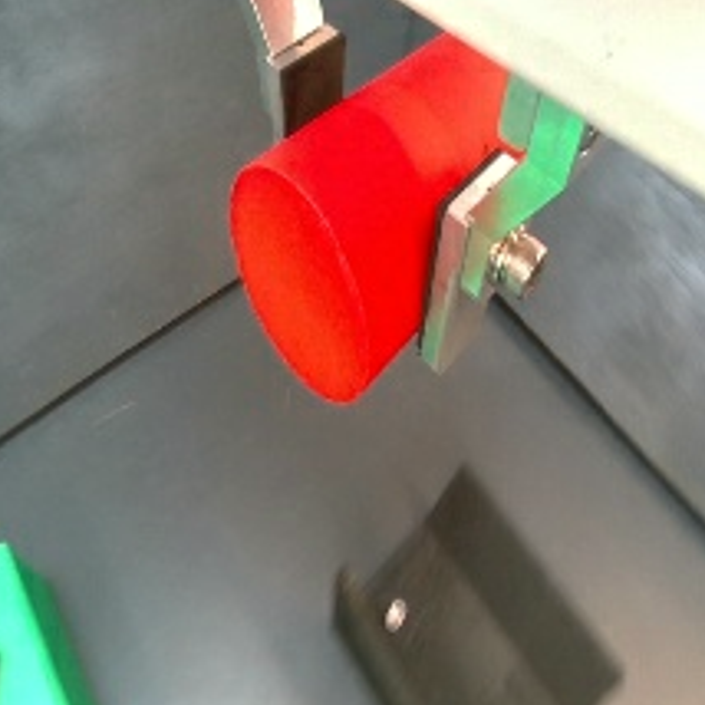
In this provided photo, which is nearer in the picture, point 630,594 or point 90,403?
point 630,594

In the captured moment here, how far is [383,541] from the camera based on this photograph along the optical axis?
33.5 centimetres

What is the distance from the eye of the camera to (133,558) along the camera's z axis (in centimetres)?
31.9

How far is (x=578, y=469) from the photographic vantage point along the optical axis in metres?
0.367

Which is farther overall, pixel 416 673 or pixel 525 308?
pixel 525 308

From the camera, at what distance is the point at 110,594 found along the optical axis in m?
0.308

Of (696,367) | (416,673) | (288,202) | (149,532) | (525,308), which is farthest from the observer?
(525,308)

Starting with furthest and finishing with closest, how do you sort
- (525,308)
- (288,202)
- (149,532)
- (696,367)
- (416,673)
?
(525,308)
(696,367)
(149,532)
(416,673)
(288,202)

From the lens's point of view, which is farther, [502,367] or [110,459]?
[502,367]

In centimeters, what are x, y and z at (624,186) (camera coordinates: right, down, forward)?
(19.7, -9.1, 37.9)

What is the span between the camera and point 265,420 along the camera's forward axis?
369 mm

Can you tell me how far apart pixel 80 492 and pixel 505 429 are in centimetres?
29.7

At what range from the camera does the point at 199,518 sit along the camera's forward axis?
0.334m

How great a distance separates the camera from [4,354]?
0.339 meters

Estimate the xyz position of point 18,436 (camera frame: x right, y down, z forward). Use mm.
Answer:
(-233, 44, 350)

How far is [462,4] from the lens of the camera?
0.080 metres

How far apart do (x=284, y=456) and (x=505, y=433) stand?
0.160 meters

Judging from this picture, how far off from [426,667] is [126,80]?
353 mm

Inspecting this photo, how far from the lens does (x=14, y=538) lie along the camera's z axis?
31.9 cm

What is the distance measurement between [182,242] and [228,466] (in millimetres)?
136

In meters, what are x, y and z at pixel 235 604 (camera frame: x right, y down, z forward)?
(-0.072, 0.116, 0.311)

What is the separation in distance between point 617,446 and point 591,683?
14.3 centimetres

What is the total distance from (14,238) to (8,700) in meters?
0.216
